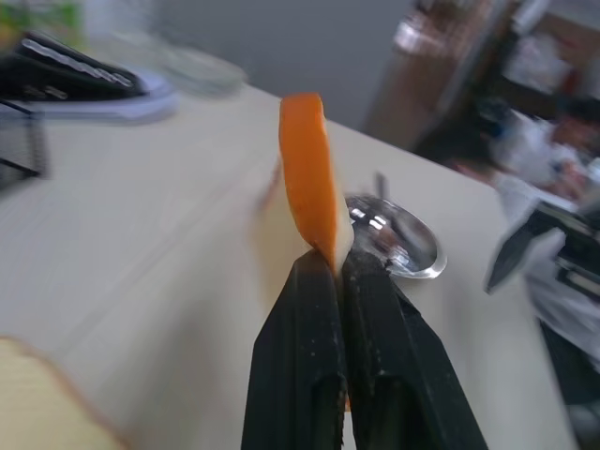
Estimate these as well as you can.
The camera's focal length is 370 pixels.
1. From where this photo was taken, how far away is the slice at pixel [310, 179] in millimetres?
93 millimetres
